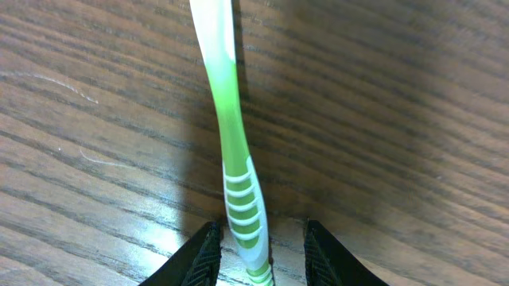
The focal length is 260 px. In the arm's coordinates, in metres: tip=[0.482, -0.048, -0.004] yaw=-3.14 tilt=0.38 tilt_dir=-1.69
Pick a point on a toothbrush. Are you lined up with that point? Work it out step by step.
Toothbrush: pixel (212, 13)
Where the gripper would land: (254, 234)
Error right in the image: about -0.015 m
Error up in the image: about 0.077 m
Image right, in the arm's axes = (cos(yaw), sin(yaw)) = (cos(-3.14), sin(-3.14)) = (-1.000, -0.002)
Image up, in the arm's axes = (-sin(yaw), cos(yaw)) = (0.002, -1.000)
Move = error right * image right + error up * image up = -0.015 * (-1.000, -0.002) + 0.077 * (0.002, -1.000) = (0.015, -0.077) m
Goal = tip + move = (0.482, -0.048) + (0.015, -0.077) = (0.497, -0.125) m
Length of the move = sqrt(0.015^2 + (-0.077)^2) = 0.078 m
Lined up (within 0.02 m)? 0.078 >= 0.02, so no
